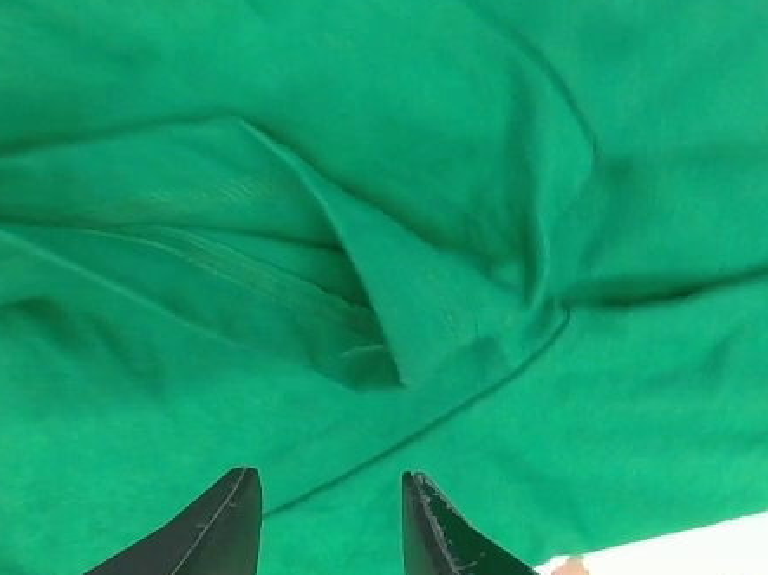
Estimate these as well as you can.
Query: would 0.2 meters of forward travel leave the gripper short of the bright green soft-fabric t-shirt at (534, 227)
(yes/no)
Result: No
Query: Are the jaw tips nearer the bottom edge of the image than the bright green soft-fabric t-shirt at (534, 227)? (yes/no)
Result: Yes
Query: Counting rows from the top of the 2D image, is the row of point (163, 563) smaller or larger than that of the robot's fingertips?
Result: Larger
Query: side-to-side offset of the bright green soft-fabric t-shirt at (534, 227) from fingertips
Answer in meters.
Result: right 0.057
